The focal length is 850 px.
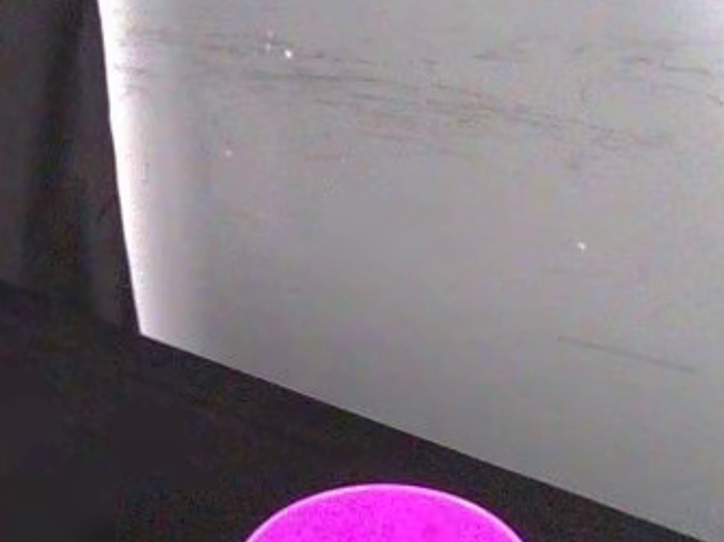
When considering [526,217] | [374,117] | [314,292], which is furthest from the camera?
[314,292]

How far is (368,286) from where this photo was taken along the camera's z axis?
87.7 cm

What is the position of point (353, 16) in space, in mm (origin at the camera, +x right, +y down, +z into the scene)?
(-9, -236, 798)

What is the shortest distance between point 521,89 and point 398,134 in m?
0.130

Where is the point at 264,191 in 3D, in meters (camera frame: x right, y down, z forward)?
(-0.106, -0.086, 0.921)

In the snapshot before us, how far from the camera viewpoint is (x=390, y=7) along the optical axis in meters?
0.776

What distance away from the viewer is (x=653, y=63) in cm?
66.3

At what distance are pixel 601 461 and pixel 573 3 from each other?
403 millimetres

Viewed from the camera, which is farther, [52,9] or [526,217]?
[52,9]

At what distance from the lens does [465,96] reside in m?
0.757

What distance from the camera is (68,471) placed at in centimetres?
47.6

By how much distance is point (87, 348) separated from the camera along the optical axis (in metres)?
0.622

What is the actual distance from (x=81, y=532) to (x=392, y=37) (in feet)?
1.723

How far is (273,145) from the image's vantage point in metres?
0.896

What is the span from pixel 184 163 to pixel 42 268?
0.665ft

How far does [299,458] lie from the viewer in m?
0.492

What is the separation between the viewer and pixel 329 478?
1.554 ft

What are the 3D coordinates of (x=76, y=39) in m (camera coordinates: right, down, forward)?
(-0.300, -0.243, 0.886)

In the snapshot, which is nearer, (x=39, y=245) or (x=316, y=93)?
(x=316, y=93)

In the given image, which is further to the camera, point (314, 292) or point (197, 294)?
point (197, 294)

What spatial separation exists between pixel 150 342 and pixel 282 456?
0.606 ft

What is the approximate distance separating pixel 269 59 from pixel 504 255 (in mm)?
314

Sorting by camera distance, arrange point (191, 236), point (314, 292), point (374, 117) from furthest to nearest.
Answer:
point (191, 236)
point (314, 292)
point (374, 117)
